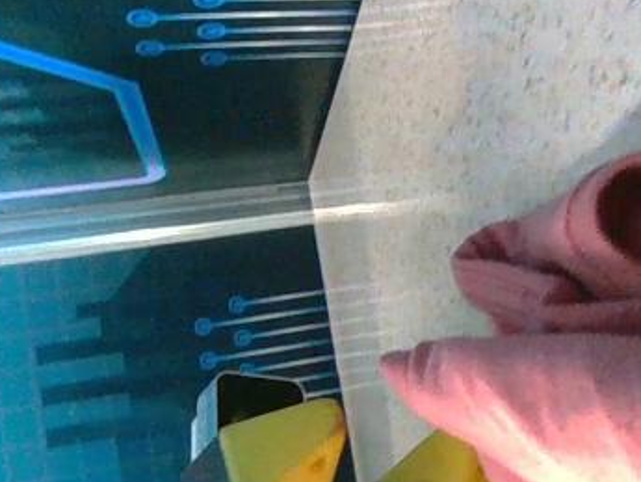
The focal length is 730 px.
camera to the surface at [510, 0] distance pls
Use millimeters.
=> 227 mm
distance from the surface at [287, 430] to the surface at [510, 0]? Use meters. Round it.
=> 0.15 m
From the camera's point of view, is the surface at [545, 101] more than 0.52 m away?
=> No
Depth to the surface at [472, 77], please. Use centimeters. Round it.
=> 27 cm
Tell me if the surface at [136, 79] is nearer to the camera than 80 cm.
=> Yes
